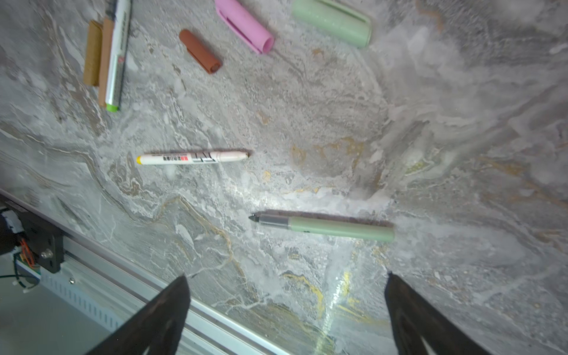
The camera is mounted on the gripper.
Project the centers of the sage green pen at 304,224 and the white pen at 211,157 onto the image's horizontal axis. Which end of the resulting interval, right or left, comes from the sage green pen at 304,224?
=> right
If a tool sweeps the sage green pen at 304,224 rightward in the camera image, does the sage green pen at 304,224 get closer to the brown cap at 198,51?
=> no
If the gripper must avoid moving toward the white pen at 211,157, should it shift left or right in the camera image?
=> right
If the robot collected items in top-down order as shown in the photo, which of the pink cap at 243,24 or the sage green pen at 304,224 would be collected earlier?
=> the pink cap
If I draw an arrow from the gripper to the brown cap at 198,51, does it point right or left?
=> left
